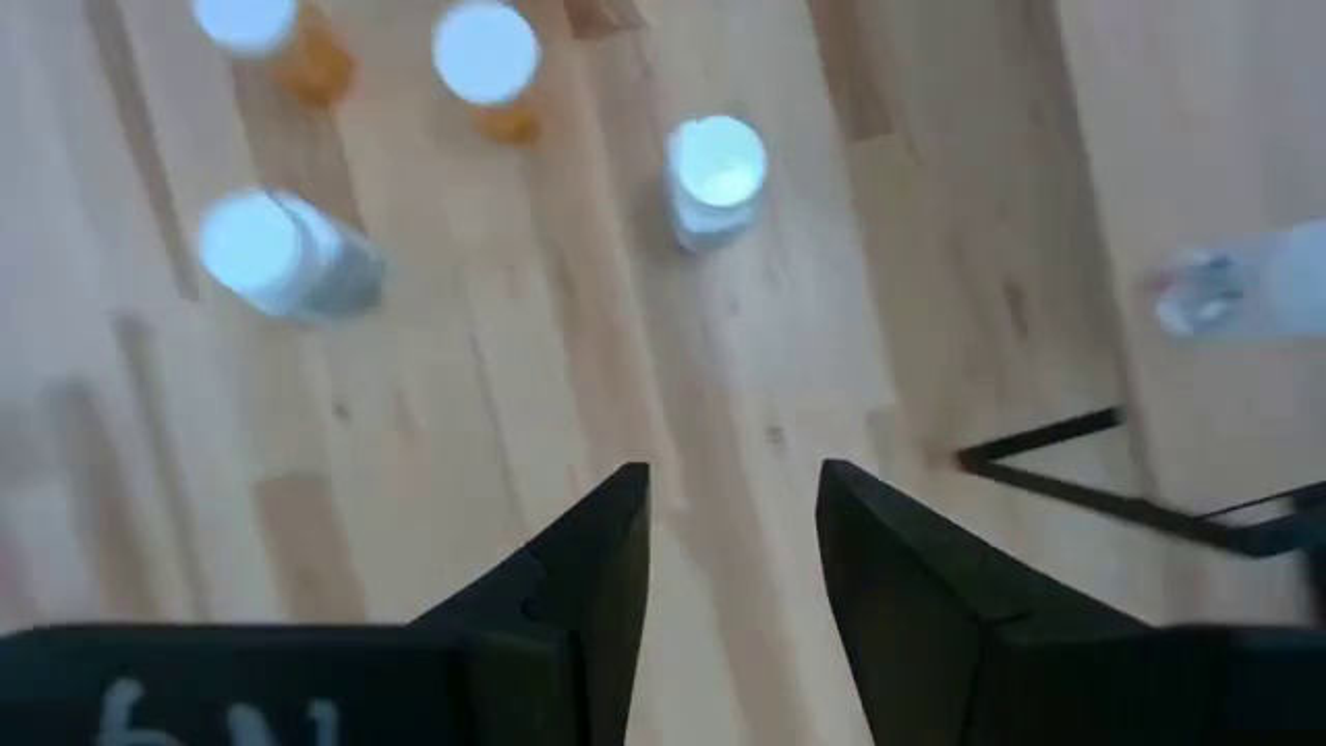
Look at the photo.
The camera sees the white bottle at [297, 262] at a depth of 275 millimeters.
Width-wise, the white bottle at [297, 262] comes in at 49 millimeters.
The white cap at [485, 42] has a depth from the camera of 291 millimeters.
